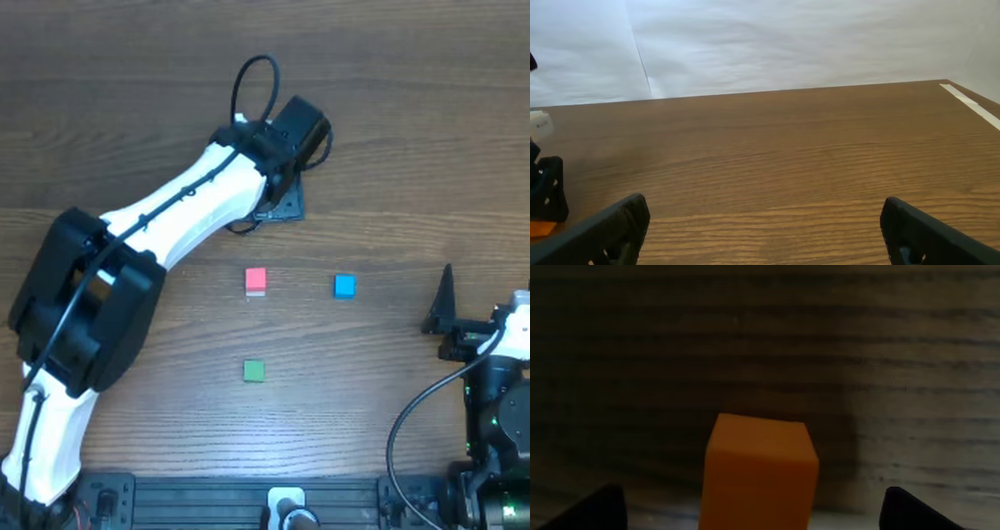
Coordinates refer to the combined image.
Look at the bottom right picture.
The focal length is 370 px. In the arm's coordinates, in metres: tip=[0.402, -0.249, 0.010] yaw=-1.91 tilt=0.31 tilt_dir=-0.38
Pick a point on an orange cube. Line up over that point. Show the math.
Orange cube: at (757, 485)
Spot straight below the gripper: (750, 508)
Offset right in the picture ≈ 0.001 m
Offset up in the picture ≈ 0.011 m
Picture right, in the arm's axes = (cos(yaw), sin(yaw)) = (cos(-1.91), sin(-1.91)) = (-0.333, -0.943)
Picture up, in the arm's axes = (-sin(yaw), cos(yaw)) = (0.943, -0.333)
Move = offset right × picture right + offset up × picture up = 0.001 × (-0.333, -0.943) + 0.011 × (0.943, -0.333) = (0.010, -0.005) m
Goal = tip + move = (0.402, -0.249) + (0.010, -0.005) = (0.412, -0.254) m
Distance to move = √(0.010² + (-0.005)²) = 0.011 m
Lined up before moving (within 0.02 m)? 0.011 < 0.02, so yes
